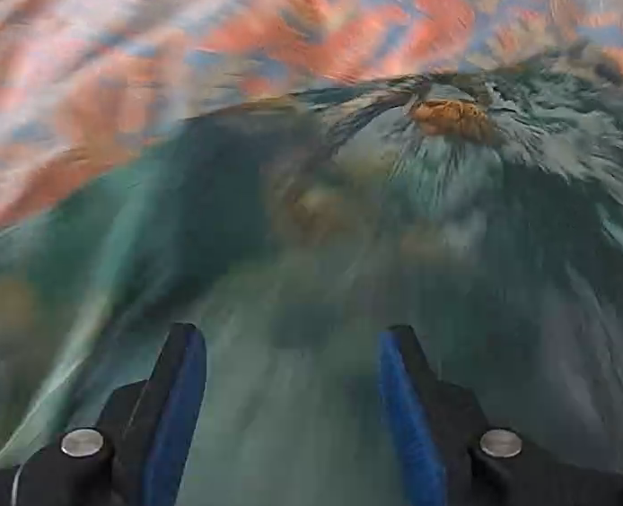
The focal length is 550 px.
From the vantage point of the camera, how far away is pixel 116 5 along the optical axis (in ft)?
1.305

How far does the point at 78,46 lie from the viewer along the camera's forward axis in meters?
0.360

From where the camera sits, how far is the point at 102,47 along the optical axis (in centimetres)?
34.3

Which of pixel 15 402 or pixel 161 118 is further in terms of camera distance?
pixel 161 118

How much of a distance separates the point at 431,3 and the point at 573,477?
0.284 meters

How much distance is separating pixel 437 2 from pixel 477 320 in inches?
8.53

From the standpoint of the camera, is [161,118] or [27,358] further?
[161,118]

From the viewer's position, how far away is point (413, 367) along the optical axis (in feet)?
0.324

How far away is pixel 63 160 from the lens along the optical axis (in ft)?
0.914

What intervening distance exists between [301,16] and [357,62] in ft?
0.186

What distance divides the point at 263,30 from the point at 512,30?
5.53 inches

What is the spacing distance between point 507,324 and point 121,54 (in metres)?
0.287

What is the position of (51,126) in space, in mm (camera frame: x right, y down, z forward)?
(-156, -73, 298)

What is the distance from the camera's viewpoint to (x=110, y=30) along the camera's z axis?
1.187 ft

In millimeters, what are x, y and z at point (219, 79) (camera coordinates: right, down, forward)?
(-48, -91, 278)

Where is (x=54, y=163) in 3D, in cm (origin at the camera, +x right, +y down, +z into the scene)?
(-14.2, -4.7, 27.9)

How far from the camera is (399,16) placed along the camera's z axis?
289 millimetres

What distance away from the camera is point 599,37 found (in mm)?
250

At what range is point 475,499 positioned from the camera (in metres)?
0.071

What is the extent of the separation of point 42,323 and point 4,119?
22.2cm
